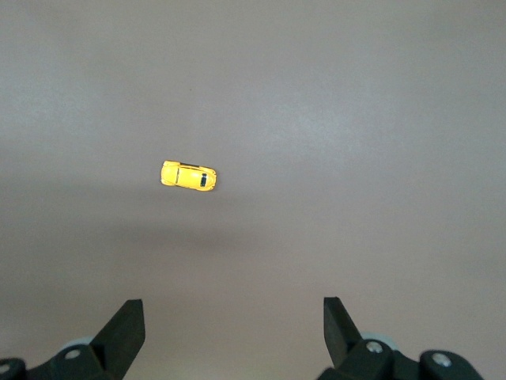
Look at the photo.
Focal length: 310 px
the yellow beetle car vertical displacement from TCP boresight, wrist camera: Up: 4 centimetres.
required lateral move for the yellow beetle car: Left.
